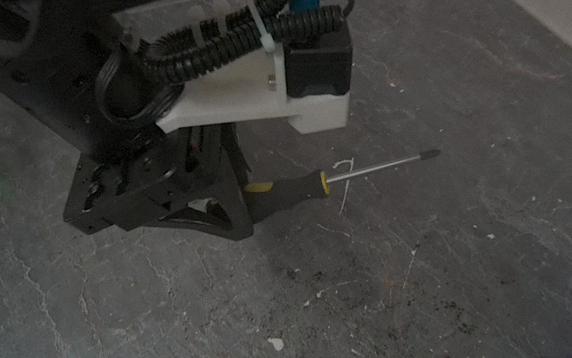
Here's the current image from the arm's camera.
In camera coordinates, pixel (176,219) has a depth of 25.3 centimeters.
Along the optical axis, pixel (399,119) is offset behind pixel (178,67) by 28.2 centimeters.
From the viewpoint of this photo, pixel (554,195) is 39.6 centimeters away.
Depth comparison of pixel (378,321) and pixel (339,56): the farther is pixel (378,321).
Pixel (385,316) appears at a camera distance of 33.8 centimeters.
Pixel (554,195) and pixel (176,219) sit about 36.3 centimeters from each other.
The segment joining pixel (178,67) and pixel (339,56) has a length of 6.8 centimeters.
